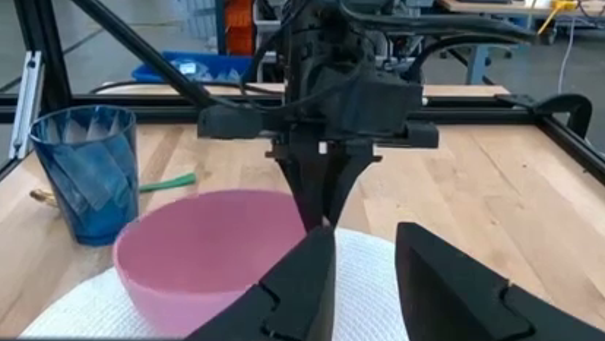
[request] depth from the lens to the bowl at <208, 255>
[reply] 15.7in
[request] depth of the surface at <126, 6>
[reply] 172.2in
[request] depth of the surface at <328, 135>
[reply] 12.9in
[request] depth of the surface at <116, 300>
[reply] 15.3in
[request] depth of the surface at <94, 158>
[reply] 16.4in
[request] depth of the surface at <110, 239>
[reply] 18.0in
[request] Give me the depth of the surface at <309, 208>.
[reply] 13.7in
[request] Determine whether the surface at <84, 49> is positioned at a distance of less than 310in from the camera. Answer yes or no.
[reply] Yes
